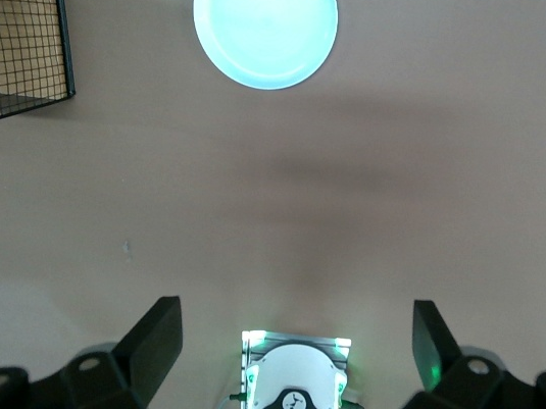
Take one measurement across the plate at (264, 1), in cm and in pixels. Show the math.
Actual span ≈ 18.6 cm
Edge pixels: (194, 13), (337, 13)
Span in pixels = 337 - 194 = 143 px
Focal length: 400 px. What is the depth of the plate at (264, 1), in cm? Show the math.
Distance = focal length × actual span / span in pixels = 400 × 18.6 / 143 = 52.0 cm
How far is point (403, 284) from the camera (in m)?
0.669
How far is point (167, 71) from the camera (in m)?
0.552
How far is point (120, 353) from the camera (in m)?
0.114
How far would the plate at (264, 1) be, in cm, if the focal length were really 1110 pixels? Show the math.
Distance = focal length × actual span / span in pixels = 1110 × 18.6 / 143 = 144.4 cm
